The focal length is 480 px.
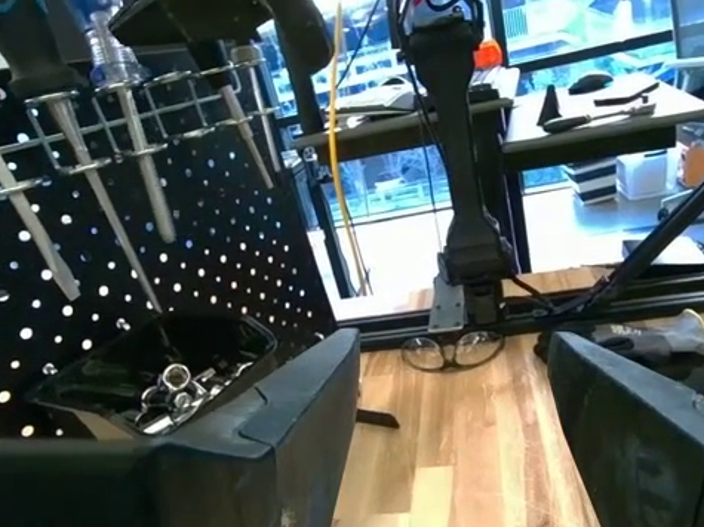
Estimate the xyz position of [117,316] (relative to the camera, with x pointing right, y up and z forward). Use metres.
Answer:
(-0.158, -0.036, 0.341)

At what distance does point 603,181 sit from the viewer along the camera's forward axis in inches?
113.57

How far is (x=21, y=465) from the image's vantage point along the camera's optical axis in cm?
3.8

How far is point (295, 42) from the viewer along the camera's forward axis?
235mm

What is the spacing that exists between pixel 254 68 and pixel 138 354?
232 mm

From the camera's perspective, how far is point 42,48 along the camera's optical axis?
250 mm

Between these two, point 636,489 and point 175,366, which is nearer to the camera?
point 636,489

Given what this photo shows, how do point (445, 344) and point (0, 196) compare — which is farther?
point (445, 344)

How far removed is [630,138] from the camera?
0.796m

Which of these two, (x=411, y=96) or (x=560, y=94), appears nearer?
(x=411, y=96)

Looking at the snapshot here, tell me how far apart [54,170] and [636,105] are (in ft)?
3.096

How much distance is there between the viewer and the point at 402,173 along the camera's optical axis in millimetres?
3363

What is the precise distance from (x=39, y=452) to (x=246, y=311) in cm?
40.7

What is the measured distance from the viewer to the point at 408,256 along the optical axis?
281.3 cm

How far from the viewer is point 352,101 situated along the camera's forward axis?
1009 mm

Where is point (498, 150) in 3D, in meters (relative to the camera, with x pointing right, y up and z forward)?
(0.274, 0.211, 0.874)

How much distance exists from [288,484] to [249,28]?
28.5 cm
